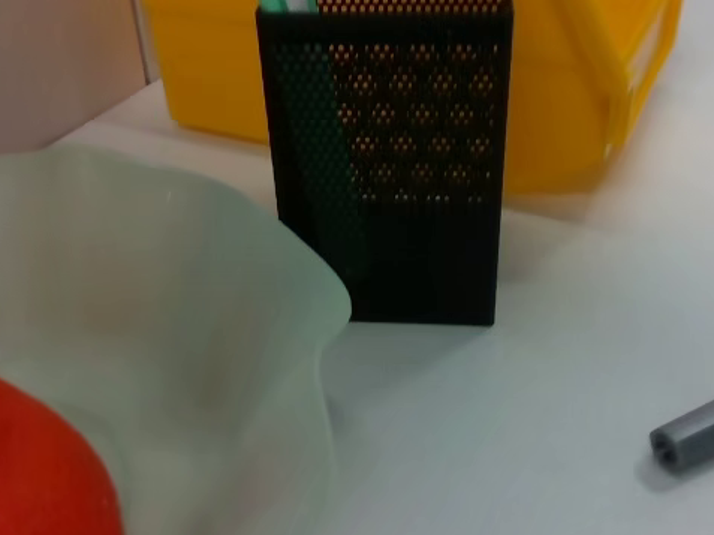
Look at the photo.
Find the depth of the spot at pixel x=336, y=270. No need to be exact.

approx. 300 millimetres

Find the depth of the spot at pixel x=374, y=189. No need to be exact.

approx. 282 millimetres

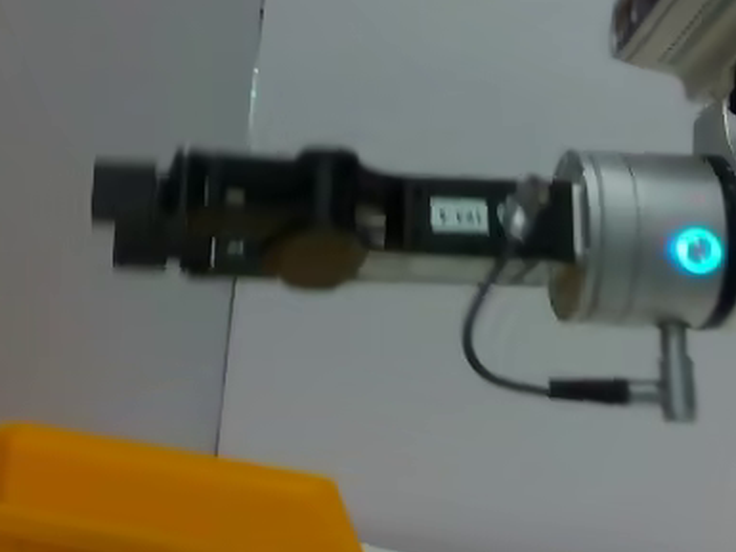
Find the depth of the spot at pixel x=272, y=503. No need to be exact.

approx. 571 millimetres

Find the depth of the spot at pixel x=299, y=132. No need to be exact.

approx. 916 millimetres

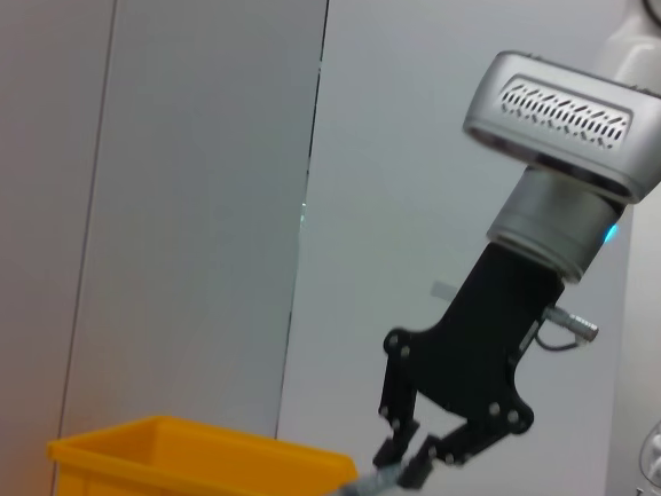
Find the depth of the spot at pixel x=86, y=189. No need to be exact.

approx. 553 millimetres

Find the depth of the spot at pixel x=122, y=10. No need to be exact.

approx. 576 millimetres

